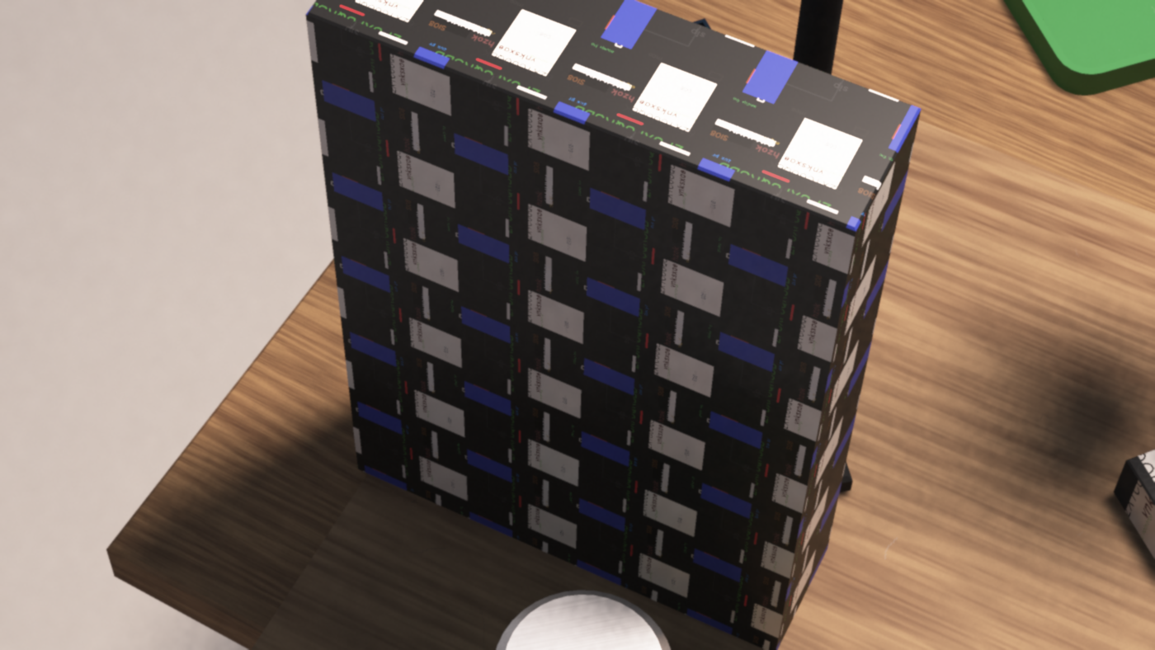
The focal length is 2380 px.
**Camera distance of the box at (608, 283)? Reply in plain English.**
Relative to the camera, the box at (608, 283) sits at a depth of 33.0 inches.

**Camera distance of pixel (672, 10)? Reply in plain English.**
Relative to the camera, pixel (672, 10) sits at a depth of 47.3 inches.

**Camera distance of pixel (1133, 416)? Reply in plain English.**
Relative to the camera, pixel (1133, 416) sits at a depth of 42.0 inches.

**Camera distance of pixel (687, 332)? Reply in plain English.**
Relative to the camera, pixel (687, 332) sits at a depth of 33.0 inches.

